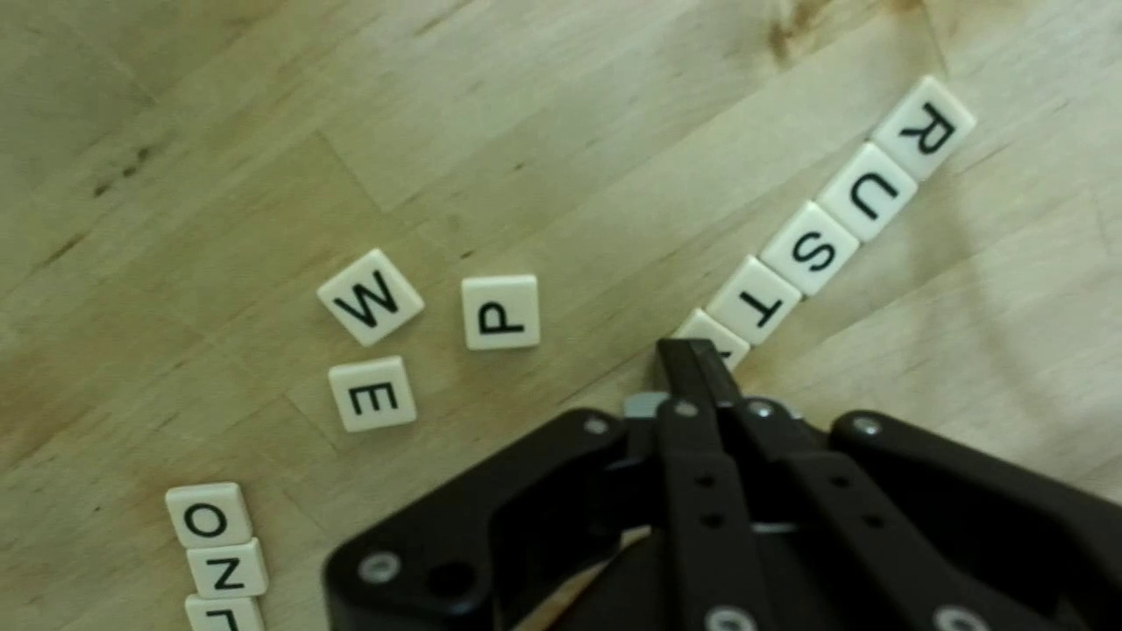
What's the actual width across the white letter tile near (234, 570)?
2.0 centimetres.

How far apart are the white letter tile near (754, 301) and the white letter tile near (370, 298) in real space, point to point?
9.6 centimetres.

